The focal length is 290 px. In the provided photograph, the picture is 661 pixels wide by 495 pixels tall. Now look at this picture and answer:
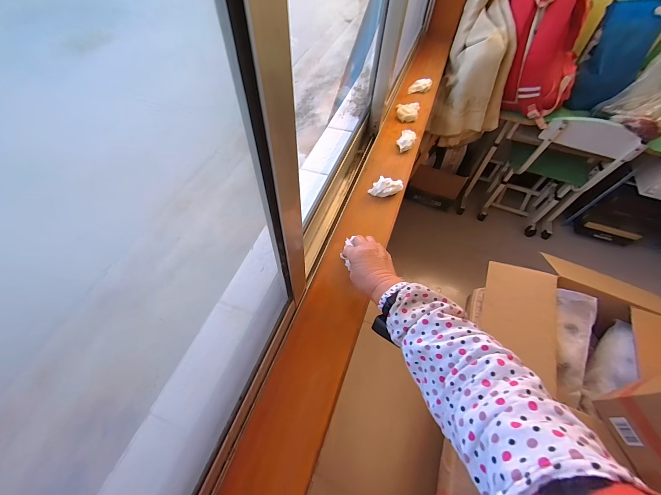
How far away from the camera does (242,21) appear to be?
6.31 inches

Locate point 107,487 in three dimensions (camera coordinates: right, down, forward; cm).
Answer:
(-31.3, 33.8, 41.0)

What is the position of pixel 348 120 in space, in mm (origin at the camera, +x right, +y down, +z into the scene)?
(54, -387, 894)

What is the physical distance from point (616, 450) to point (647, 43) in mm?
1446

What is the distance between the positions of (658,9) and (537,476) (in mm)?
1738

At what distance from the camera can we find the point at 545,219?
1755 mm

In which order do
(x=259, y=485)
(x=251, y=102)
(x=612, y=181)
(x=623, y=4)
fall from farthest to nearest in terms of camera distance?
(x=612, y=181), (x=623, y=4), (x=259, y=485), (x=251, y=102)

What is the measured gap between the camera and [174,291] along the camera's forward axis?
1.440m

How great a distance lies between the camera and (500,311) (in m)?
0.832

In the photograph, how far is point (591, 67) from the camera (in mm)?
1258

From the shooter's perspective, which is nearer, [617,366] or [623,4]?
[617,366]

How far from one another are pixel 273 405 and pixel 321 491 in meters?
0.888

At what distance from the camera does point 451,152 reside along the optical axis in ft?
5.250

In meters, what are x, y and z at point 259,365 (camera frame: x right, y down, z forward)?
(-0.104, 0.172, 0.430)

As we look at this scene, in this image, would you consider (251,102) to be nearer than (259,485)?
Yes

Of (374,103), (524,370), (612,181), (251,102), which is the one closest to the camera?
(251,102)

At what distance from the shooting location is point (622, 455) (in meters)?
0.684

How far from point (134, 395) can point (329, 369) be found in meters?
1.190

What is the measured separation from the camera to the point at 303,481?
41.3 cm

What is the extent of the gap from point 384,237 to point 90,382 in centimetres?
135.2

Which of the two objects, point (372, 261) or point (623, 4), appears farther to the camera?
point (623, 4)

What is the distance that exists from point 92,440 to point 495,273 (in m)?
1.560

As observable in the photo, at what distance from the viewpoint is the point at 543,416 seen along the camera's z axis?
0.251m
